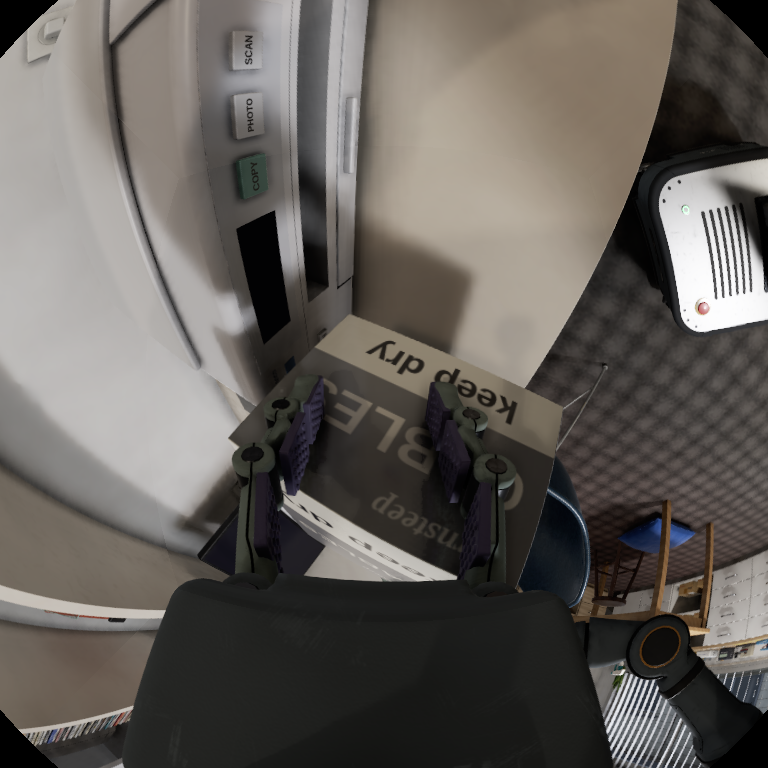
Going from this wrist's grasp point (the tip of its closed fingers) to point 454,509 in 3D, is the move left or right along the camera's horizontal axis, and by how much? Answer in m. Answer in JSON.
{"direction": "right", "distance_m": 0.036}

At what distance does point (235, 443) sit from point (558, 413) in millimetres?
186

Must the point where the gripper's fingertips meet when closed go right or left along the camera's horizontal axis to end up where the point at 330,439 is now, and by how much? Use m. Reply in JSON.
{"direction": "left", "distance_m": 0.023}

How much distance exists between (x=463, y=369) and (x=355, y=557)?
7.87 inches

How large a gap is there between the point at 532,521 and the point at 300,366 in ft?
0.505

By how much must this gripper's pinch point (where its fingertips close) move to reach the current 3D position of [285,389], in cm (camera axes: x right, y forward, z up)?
(-5.2, 2.7, 1.1)

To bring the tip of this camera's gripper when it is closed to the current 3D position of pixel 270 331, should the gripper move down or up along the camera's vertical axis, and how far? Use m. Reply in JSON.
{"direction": "up", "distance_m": 0.052}

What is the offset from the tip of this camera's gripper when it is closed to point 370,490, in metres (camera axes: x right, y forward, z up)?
(-0.002, -0.006, -0.034)

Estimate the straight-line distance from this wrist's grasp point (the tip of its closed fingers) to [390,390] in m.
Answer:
0.034

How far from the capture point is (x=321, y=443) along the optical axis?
0.482 feet

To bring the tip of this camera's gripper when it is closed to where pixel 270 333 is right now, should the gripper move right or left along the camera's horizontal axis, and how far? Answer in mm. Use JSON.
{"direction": "left", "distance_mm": 77}

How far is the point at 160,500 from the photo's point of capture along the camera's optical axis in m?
0.692

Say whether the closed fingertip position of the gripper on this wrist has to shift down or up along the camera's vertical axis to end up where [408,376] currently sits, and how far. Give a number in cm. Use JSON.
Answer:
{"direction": "up", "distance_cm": 1.9}

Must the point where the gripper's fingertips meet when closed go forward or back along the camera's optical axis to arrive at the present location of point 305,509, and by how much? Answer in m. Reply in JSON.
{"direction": "forward", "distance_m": 0.028}

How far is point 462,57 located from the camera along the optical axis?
0.105 m

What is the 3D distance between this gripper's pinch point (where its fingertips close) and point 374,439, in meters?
0.017

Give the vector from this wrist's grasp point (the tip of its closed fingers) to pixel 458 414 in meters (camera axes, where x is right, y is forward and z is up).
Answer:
(0.034, -0.018, 0.002)

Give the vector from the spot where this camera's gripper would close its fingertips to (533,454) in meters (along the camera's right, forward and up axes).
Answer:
(0.085, 0.008, -0.024)

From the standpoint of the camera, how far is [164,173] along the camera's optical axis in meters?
0.098

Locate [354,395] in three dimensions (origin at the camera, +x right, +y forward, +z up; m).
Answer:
(-0.016, 0.167, -0.006)
